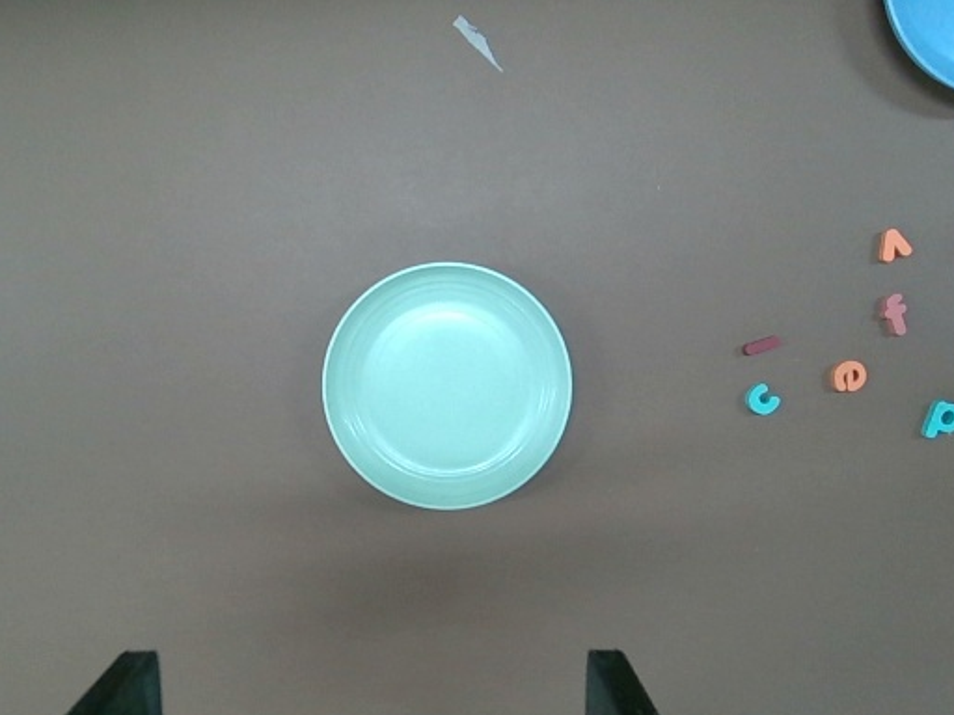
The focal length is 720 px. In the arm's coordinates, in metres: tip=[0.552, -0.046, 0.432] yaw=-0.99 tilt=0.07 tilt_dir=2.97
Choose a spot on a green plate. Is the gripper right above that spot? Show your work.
Green plate: at (446, 362)
Where the gripper would land: (434, 397)
Offset right in the picture ≈ 0.010 m
Offset up in the picture ≈ 0.028 m
Picture right, in the arm's axes = (cos(yaw), sin(yaw)) = (cos(-0.99), sin(-0.99)) = (0.549, -0.836)
Picture up, in the arm's axes = (-sin(yaw), cos(yaw)) = (0.836, 0.549)
Move = offset right × picture right + offset up × picture up = 0.010 × (0.549, -0.836) + 0.028 × (0.836, 0.549) = (0.029, 0.007) m
Goal = tip + move = (0.552, -0.046) + (0.029, 0.007) = (0.581, -0.039) m
Distance to move = √(0.029² + 0.007²) = 0.030 m
Lined up (within 0.02 m)? 0.030 ≥ 0.02, so no
